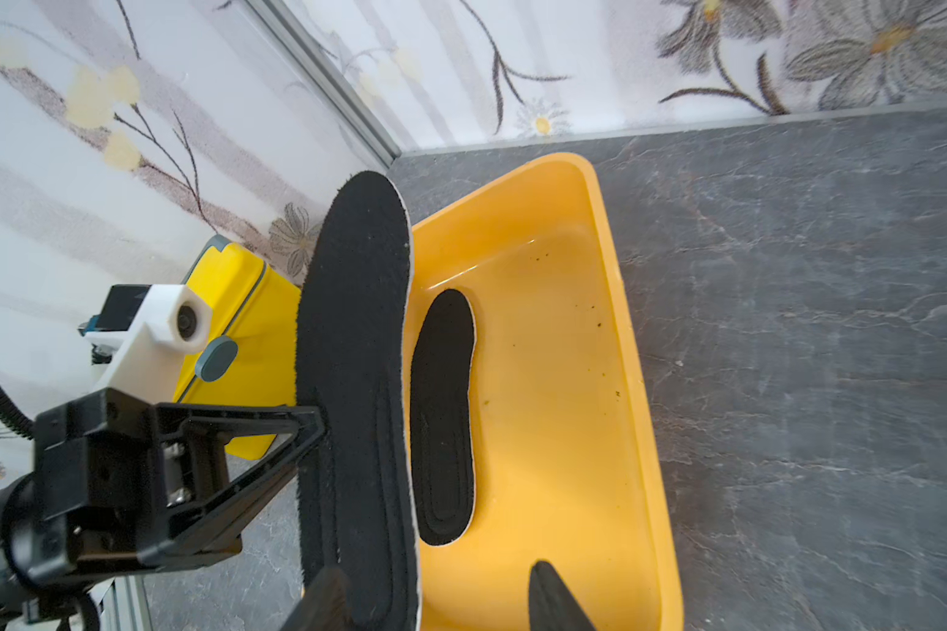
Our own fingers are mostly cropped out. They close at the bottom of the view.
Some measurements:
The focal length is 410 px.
The gripper needs to line up with the shallow orange-yellow plastic storage box at 608,268; what side-to-side move does that take? Round it. -> Right 11 cm.
distance left right from fingers to the long black fuzzy insole at 353,381? Round it. -> Left 4 cm.
Is the shallow orange-yellow plastic storage box at 608,268 still farther away than 12 cm along the line the tool tip is pointing? -> Yes.
would 20 cm of forward travel leave the gripper short of the long black fuzzy insole at 353,381 -> No.
